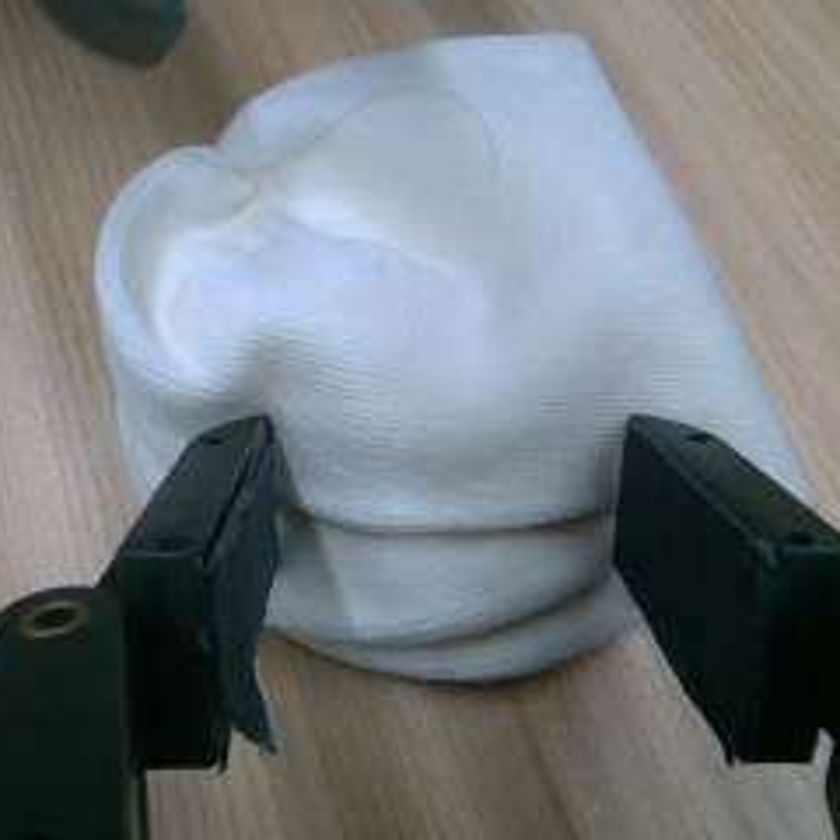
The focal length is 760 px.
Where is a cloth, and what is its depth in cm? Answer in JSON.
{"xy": [414, 295], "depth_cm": 9.0}
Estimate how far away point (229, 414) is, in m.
0.09
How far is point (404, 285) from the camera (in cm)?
9.1
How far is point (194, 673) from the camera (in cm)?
6.2
